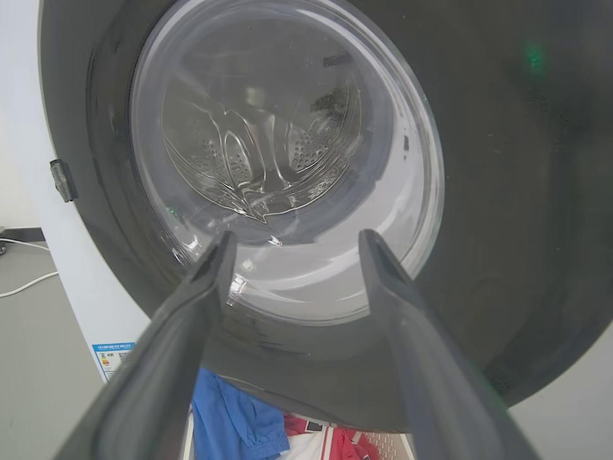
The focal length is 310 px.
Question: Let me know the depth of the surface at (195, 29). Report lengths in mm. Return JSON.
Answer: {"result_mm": 334}

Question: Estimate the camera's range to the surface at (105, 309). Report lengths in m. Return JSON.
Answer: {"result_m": 0.480}

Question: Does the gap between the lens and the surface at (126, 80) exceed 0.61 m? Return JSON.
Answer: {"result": false}

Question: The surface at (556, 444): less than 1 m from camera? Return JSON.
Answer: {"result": true}

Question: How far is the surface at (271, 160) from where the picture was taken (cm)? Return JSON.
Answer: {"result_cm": 46.7}

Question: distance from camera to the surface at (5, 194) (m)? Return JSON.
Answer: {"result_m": 0.893}

